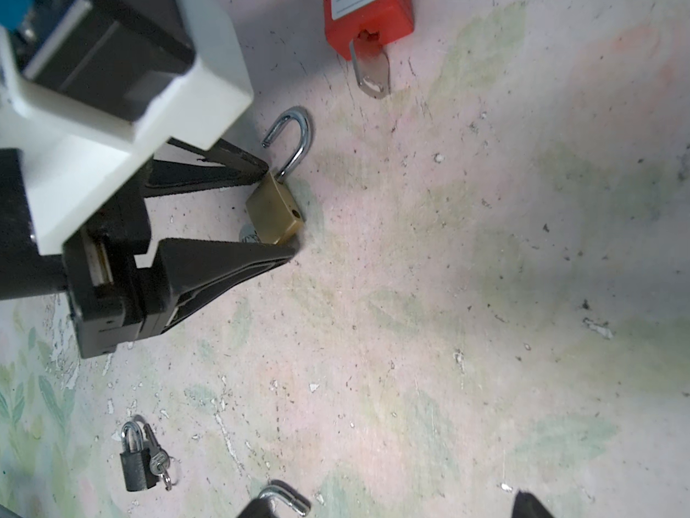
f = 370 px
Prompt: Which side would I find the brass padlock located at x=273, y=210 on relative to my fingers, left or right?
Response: That's left.

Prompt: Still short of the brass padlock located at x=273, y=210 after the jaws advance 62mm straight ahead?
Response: yes

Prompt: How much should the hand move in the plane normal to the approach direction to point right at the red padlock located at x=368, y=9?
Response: Move the gripper 0.2in left and 4.8in up.

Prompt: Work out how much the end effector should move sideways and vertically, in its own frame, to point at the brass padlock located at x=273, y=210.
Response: Go 2.5in left and 1.4in up.

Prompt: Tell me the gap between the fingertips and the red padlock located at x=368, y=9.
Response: It's 7.4in.

